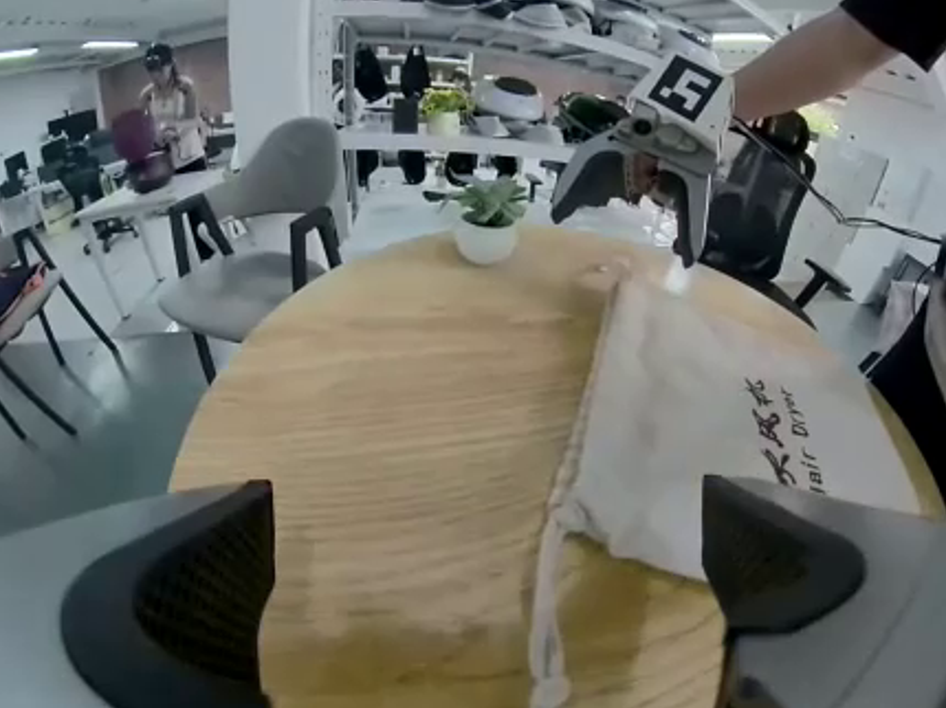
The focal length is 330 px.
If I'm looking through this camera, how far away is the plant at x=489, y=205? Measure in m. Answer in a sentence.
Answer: The plant at x=489, y=205 sits 0.284 m from the camera.
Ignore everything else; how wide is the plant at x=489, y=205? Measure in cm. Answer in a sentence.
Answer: The plant at x=489, y=205 has a width of 5.5 cm.
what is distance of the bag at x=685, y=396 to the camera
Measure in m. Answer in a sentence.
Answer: The z-distance from the camera to the bag at x=685, y=396 is 0.203 m.
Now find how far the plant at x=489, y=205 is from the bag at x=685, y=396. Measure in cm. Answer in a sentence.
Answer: The vector from the bag at x=685, y=396 to the plant at x=489, y=205 has a length of 21.9 cm.
